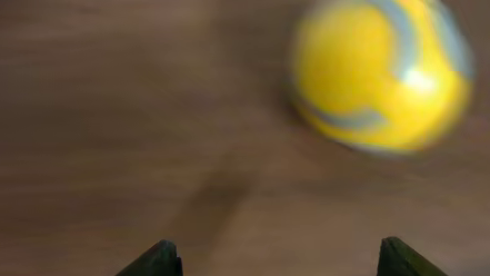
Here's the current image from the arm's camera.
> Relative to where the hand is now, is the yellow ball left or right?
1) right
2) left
1) right
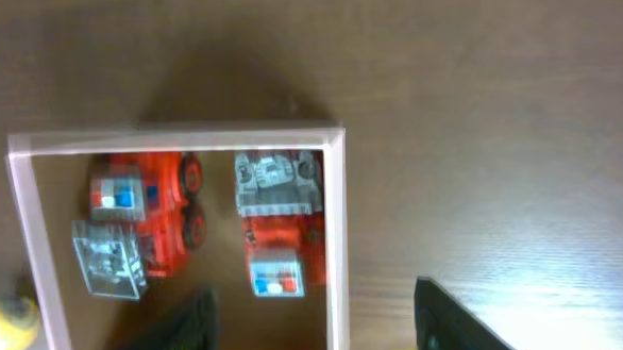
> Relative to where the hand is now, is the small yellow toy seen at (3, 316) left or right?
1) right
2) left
2) left
